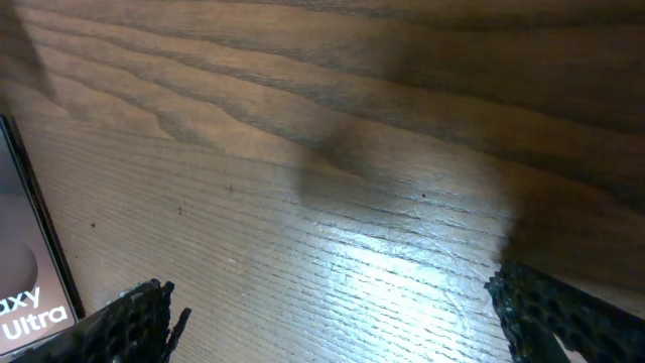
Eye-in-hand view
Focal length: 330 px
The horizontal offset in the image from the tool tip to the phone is 19.4 cm left.
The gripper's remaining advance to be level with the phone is 9.5 cm.
